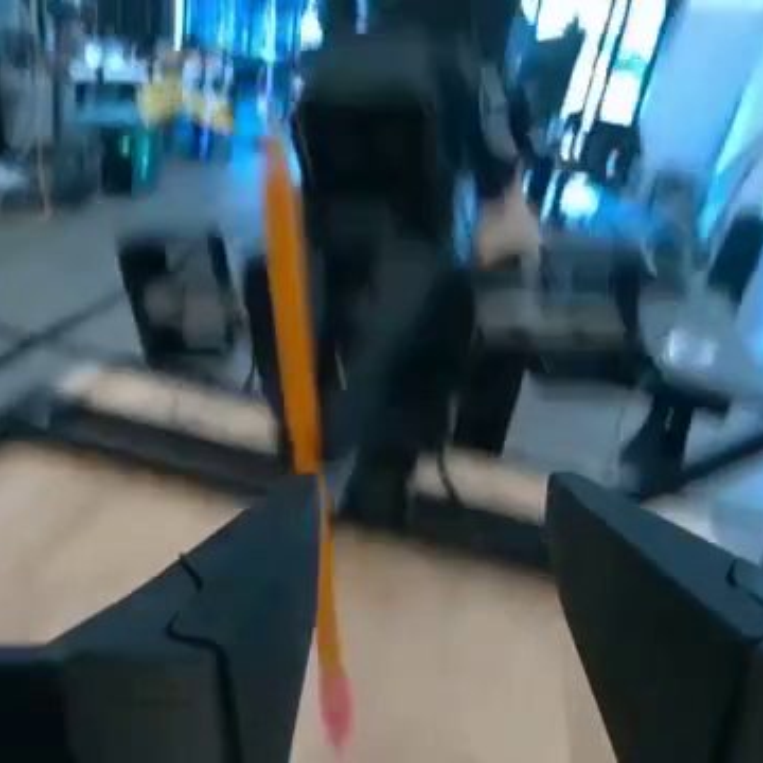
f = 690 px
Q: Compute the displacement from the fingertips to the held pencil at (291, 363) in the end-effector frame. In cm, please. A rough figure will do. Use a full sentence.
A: Relative to the jaws and in their own frame, the held pencil at (291, 363) is 3 centimetres to the left, 0 centimetres up and 7 centimetres forward.
